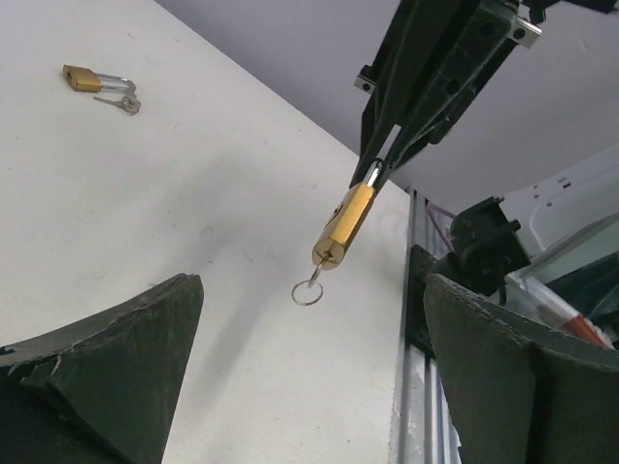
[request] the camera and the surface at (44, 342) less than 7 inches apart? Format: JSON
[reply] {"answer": true}
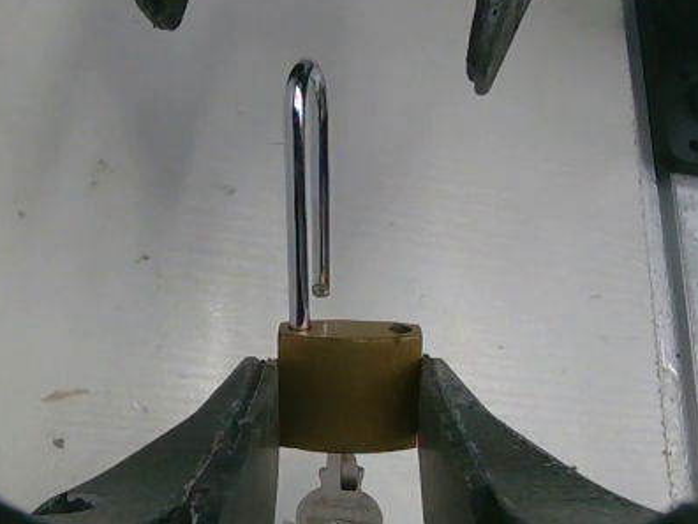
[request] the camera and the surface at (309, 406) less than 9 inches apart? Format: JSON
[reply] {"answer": true}
